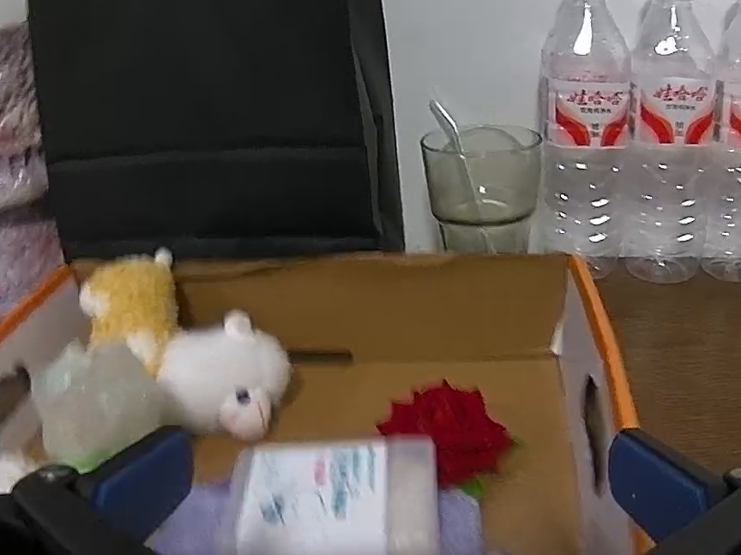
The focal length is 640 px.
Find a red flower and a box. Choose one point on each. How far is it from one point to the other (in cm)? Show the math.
Red flower: pixel (469, 439), depth: about 28.7 cm
Box: pixel (369, 331), depth: about 38.7 cm
Offset across the image: about 6.7 cm
Depth offset = 38.7 - 28.7 = 10.0 cm
Total distance = sqrt(offset across the image^2 + depth offset^2) = sqrt(6.7^2 + 10.0^2) = 12.0 cm
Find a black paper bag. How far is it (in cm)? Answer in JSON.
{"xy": [212, 72], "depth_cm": 38.5}
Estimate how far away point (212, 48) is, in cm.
37.8
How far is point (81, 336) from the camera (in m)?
0.399
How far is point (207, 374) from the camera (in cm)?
32.5
